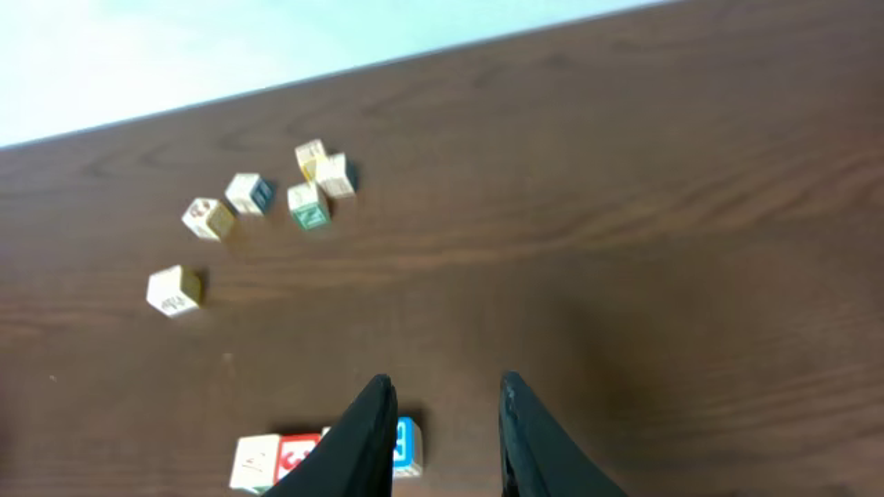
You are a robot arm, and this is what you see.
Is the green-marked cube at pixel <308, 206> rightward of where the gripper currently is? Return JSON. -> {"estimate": false}
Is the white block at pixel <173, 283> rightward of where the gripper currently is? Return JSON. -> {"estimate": false}
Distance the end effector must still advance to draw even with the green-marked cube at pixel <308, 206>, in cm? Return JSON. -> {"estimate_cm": 32.8}
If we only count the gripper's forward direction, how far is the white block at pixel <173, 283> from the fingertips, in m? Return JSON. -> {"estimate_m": 0.273}
